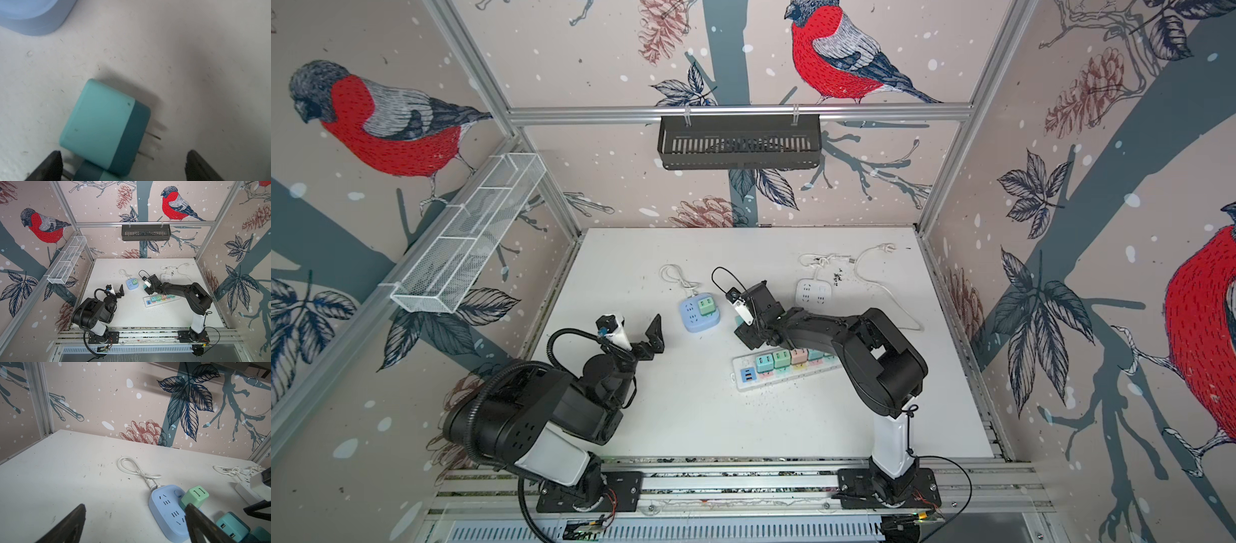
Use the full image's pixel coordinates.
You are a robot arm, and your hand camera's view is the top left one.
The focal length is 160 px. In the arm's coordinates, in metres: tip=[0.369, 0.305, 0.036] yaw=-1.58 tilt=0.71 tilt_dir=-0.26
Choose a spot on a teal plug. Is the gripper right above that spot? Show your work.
Teal plug: pixel (99, 124)
Where the gripper would land: (122, 158)
Gap right in the image: about -0.014 m
Gap up in the image: about 0.019 m
Image right, in the arm's axes = (cos(yaw), sin(yaw)) = (cos(-1.58), sin(-1.58)) = (-0.009, -1.000)
Image up, in the arm's axes = (-sin(yaw), cos(yaw)) = (1.000, -0.009)
Move = gap right * image right + gap up * image up = -0.014 * (-0.009, -1.000) + 0.019 * (1.000, -0.009) = (0.019, 0.014) m
Goal = tip + move = (0.369, 0.305) + (0.019, 0.014) = (0.388, 0.319) m
Length of the move = sqrt(0.019^2 + 0.014^2) = 0.024 m
Lined up (within 0.02 m)? 0.024 >= 0.02, so no
